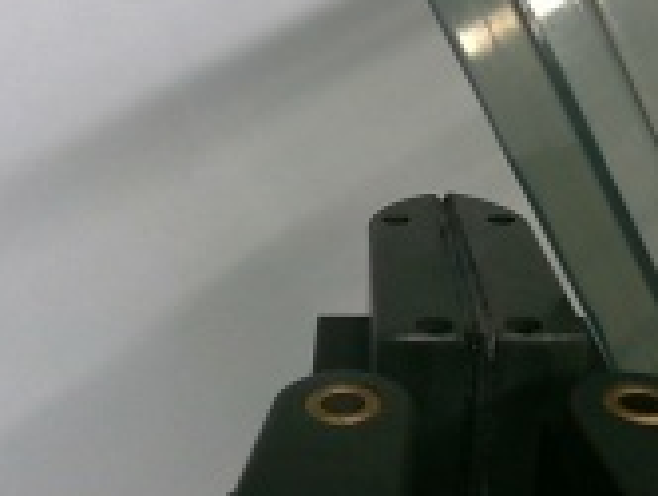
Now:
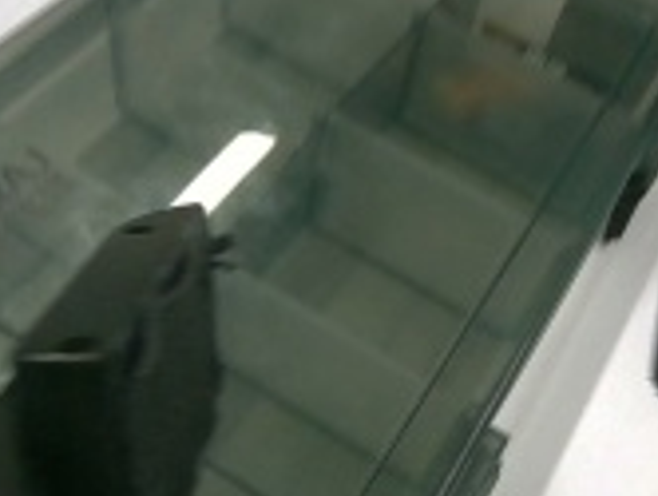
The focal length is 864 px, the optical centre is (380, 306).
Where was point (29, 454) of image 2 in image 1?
on the gripper
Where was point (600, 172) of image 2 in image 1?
out of view
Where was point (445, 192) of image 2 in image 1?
out of view
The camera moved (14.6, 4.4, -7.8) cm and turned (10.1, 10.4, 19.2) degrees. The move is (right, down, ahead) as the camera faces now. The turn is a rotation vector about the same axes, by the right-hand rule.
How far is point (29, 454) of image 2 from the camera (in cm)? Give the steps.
Match in image 1: it moves with the camera, so can't triangulate
Estimated depth: about 7.7 cm
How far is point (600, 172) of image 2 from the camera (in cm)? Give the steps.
Match in image 1: out of view, so can't triangulate
Estimated depth: about 20.6 cm
